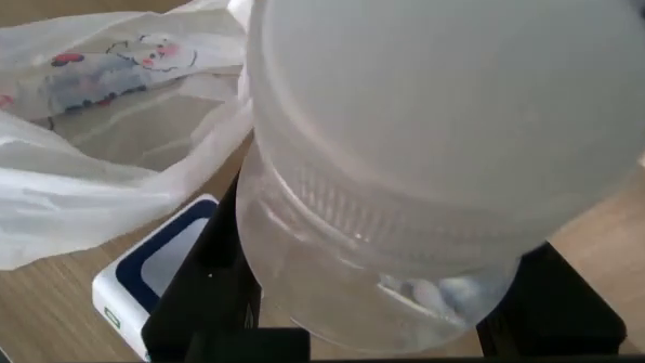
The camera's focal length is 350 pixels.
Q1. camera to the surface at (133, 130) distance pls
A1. approximately 0.384 m

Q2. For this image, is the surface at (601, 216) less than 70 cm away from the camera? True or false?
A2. true

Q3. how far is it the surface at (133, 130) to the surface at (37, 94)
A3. approximately 0.088 m

